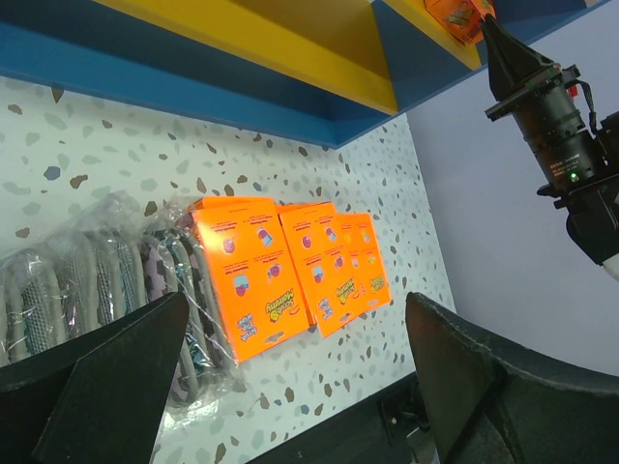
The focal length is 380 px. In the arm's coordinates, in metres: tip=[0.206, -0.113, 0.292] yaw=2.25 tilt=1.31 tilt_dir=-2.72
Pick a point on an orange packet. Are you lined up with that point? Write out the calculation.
Orange packet: at (256, 287)
Going straight down, the gripper lands at: (91, 343)
Error right in the picture ≈ 0.122 m
Error up in the picture ≈ 0.057 m
Picture right, in the arm's axes = (cos(yaw), sin(yaw)) = (cos(2.25), sin(2.25)) = (-0.628, 0.778)
Picture up, in the arm's axes = (-sin(yaw), cos(yaw)) = (-0.778, -0.628)
Move = error right × picture right + error up × picture up = 0.122 × (-0.628, 0.778) + 0.057 × (-0.778, -0.628) = (-0.121, 0.059) m
Goal = tip + move = (0.206, -0.113) + (-0.121, 0.059) = (0.085, -0.054) m
Length of the move = √((-0.121)² + 0.059²) = 0.135 m
Lined up (within 0.02 m)? 0.135 ≥ 0.02, so no
